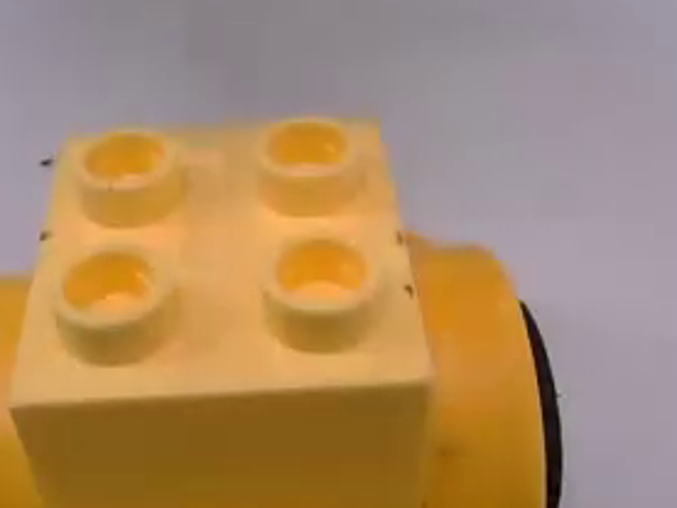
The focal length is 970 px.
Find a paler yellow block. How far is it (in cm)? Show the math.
Position in the image: (226, 457)
Edges: (21, 341), (422, 316)
Apparent size = sqrt((422 - 21)^2 + (341 - 316)^2) = 402 px
Physical size ≈ 3.1 cm
Depth = focal length * physical size / apparent size = 970 * 3.1 / 402 = 7.5 cm
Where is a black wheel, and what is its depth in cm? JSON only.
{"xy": [550, 420], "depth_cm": 9.4}
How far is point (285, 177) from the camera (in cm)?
8.2
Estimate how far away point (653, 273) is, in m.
0.13
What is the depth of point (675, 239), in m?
0.14
